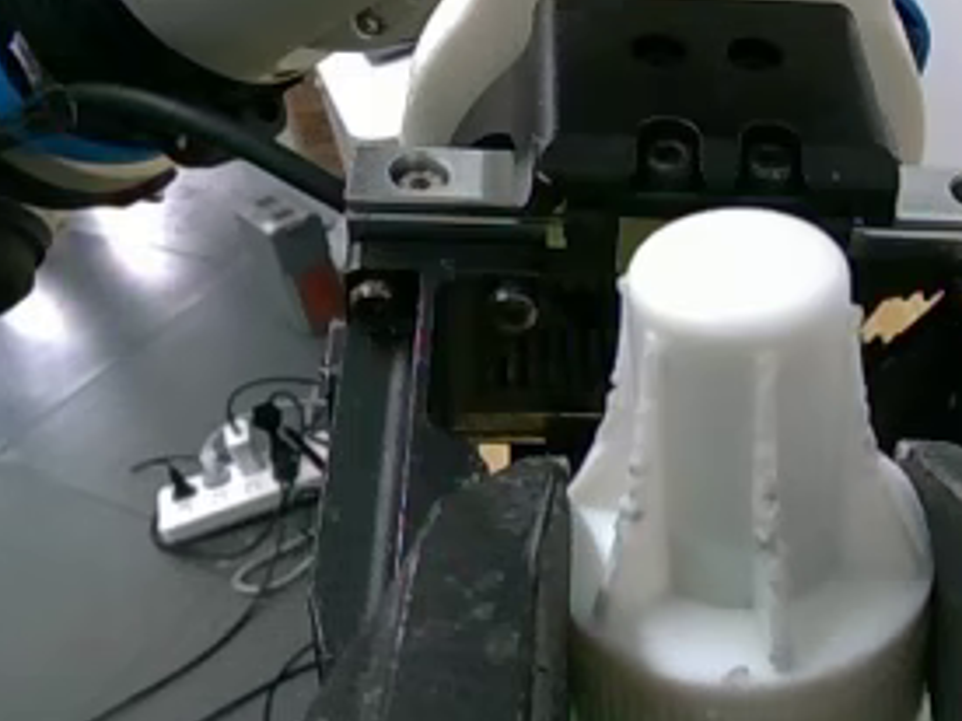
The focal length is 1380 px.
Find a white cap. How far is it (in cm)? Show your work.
Location: (750, 540)
Endpoints: (575, 540), (925, 540)
Apparent span = 925 - 575 = 350 px
Physical span ≈ 2.3 cm
Depth = focal length * physical span / apparent span = 1380 * 2.3 / 350 = 9.1 cm
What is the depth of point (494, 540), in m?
0.084
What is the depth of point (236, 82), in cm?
25.5
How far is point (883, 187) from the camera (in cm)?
13.5
